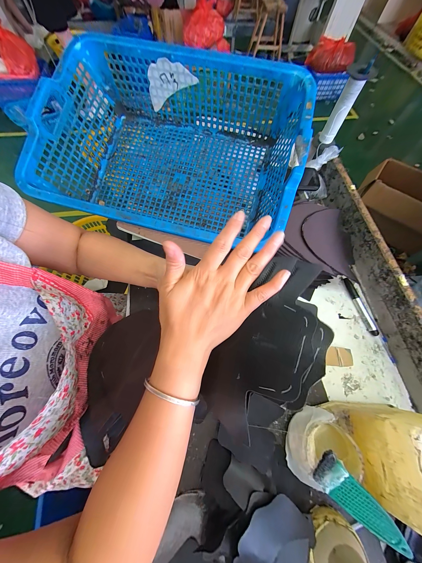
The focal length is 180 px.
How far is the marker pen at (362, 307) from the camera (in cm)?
40.8
